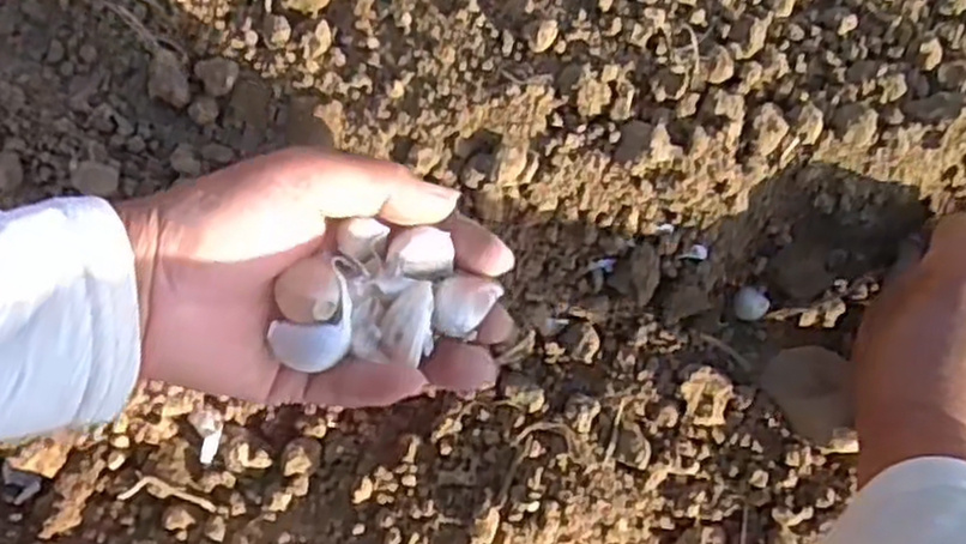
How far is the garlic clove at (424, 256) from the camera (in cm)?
32.7
